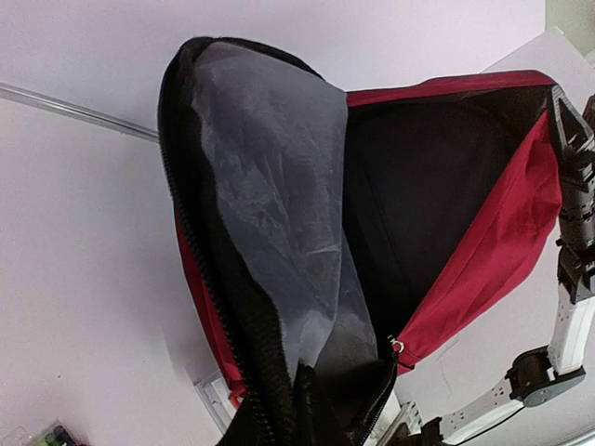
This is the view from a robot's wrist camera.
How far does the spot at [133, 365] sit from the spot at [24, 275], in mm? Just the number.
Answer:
162
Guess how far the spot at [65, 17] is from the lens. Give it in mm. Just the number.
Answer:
299
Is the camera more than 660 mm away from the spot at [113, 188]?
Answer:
no
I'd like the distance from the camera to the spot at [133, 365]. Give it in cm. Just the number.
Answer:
31.2
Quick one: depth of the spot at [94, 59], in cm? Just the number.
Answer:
38.0
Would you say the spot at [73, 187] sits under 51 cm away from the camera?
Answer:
yes
